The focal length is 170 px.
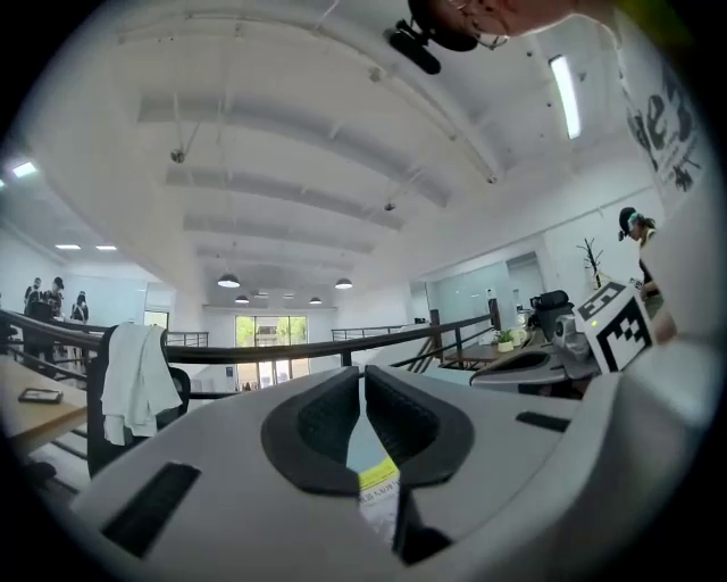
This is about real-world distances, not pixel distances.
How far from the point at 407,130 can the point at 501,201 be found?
7.642 ft

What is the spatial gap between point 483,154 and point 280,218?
14.503 feet

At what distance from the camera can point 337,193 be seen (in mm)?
3365

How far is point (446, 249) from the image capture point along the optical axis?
374.3 centimetres

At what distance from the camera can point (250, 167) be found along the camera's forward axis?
2320 millimetres

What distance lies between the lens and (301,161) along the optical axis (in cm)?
247.0

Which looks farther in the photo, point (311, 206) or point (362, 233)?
point (362, 233)

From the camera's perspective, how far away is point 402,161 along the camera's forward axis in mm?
2611

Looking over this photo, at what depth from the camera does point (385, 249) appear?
17.541ft

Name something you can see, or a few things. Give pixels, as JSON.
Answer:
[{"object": "book", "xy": [379, 489]}]

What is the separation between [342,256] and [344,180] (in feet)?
9.584

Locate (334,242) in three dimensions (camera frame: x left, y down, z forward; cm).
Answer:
(82.8, -135.2, 504.3)

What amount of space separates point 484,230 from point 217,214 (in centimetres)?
588.5

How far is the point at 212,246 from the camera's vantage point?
3.797 metres

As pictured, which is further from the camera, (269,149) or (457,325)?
(269,149)

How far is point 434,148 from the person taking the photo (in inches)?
89.79

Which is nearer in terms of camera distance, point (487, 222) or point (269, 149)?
point (269, 149)

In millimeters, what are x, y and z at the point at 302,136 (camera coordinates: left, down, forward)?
(809, -2060, 1824)
